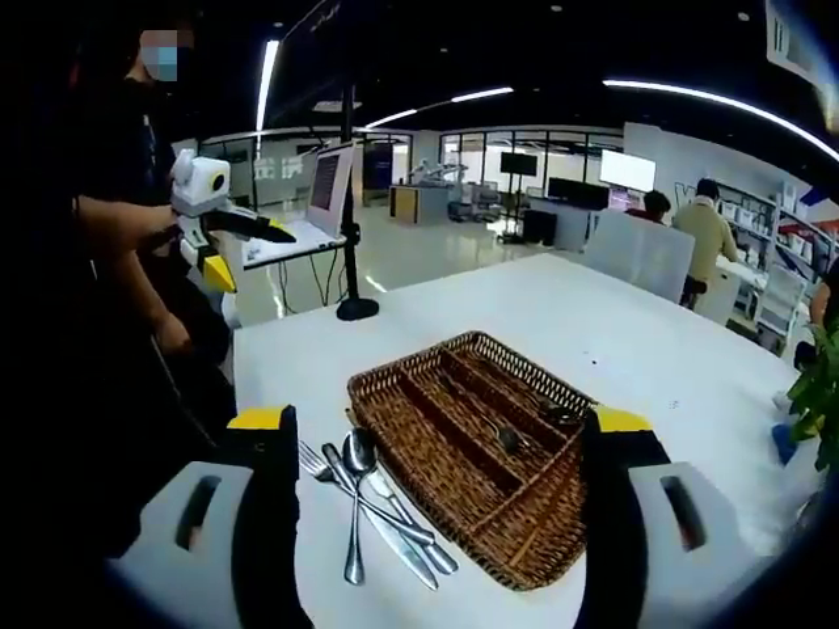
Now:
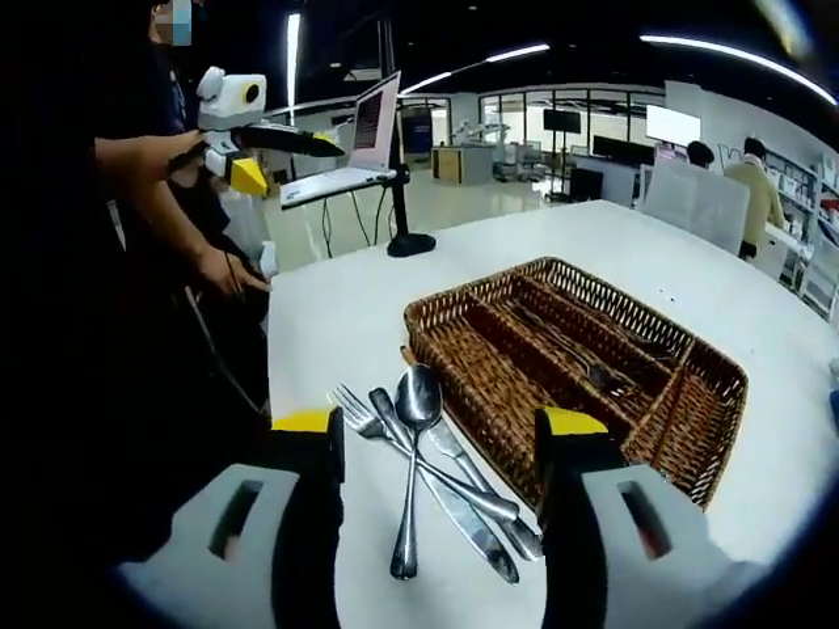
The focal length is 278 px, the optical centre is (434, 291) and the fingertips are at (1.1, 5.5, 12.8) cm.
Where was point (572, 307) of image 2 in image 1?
[486, 381]
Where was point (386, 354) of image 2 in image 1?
[334, 414]
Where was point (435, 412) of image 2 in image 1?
[372, 464]
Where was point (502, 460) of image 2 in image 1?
[421, 502]
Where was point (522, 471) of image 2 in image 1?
[435, 510]
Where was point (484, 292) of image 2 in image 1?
[415, 365]
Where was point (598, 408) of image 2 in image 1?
[496, 466]
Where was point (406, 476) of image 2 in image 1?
[351, 510]
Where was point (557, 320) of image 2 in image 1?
[476, 389]
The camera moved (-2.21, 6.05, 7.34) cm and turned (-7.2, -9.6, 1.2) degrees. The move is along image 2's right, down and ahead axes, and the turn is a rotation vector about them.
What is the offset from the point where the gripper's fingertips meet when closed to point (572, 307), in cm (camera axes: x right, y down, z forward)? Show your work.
In image 1: (486, 381)
Lens distortion: too large to triangulate
Depth by eye ~ 29.6 cm
Right of the camera ~ 16.1 cm
Down from the camera ~ 1.9 cm
Offset = (right, down, depth) - fingertips = (16.1, 1.9, 29.6) - (1.1, 5.5, 12.8) = (15.0, -3.6, 16.8) cm
If I closed now, would that point be between the fingertips? no
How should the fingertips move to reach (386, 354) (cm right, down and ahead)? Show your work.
In image 1: (334, 414)
Lens distortion: too large to triangulate
Depth by eye ~ 32.0 cm
Right of the camera ~ -5.7 cm
Down from the camera ~ 7.5 cm
Offset = (right, down, depth) - fingertips = (-5.7, 7.5, 32.0) - (1.1, 5.5, 12.8) = (-6.8, 2.0, 19.2) cm
If I closed now, would that point be between the fingertips? no
